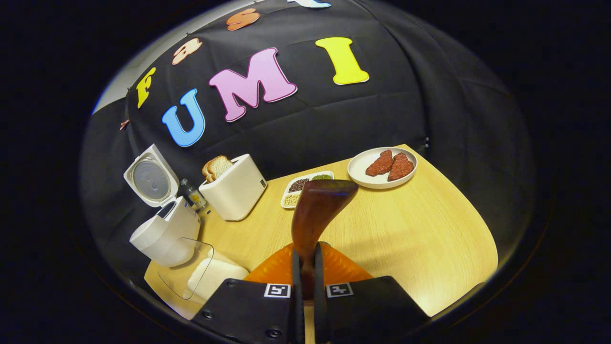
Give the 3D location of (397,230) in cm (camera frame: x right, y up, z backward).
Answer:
(16.7, -11.2, -22.5)

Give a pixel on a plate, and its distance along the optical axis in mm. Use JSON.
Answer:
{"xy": [370, 178], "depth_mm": 381}

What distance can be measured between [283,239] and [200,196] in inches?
22.80

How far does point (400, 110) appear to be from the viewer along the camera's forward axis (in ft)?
1.734

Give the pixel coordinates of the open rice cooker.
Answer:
(164, 232)

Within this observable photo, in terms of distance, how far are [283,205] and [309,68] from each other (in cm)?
58.7

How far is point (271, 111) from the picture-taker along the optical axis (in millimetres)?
578

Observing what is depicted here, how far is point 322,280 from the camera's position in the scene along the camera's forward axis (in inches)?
2.68

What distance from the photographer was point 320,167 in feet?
1.824

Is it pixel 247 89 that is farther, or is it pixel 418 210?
pixel 247 89

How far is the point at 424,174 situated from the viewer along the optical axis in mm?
307

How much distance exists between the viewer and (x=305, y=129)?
61.4 cm

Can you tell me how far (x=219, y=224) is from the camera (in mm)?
469

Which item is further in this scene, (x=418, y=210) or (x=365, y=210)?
(x=365, y=210)

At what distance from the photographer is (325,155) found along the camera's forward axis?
26.35 inches

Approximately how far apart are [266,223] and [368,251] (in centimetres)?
27.7

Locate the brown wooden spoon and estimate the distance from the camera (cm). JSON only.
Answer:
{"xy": [317, 212], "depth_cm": 8.4}

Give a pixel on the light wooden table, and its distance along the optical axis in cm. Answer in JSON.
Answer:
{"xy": [420, 229], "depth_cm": 20.0}

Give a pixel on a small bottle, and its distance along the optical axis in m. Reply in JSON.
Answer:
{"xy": [194, 196], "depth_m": 0.607}

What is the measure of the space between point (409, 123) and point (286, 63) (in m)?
0.617

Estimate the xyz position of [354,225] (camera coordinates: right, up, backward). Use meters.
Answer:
(0.098, -0.112, -0.281)

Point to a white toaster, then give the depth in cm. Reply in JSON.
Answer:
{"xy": [234, 188], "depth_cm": 42.7}
